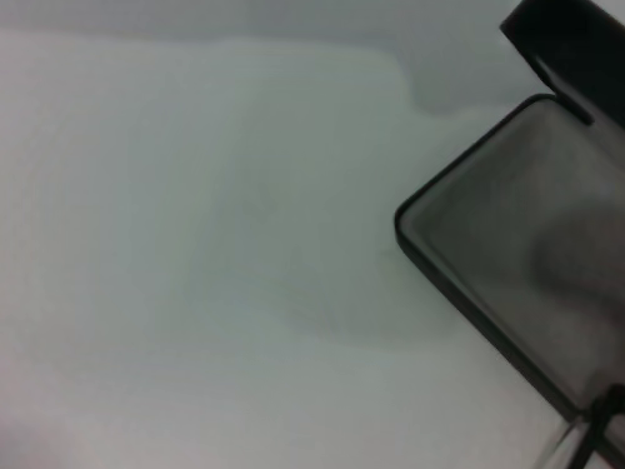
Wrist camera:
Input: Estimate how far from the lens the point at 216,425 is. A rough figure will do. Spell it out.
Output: twenty-three centimetres
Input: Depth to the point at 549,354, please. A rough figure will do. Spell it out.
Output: twenty-one centimetres
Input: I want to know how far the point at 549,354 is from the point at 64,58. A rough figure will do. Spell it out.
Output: twenty centimetres
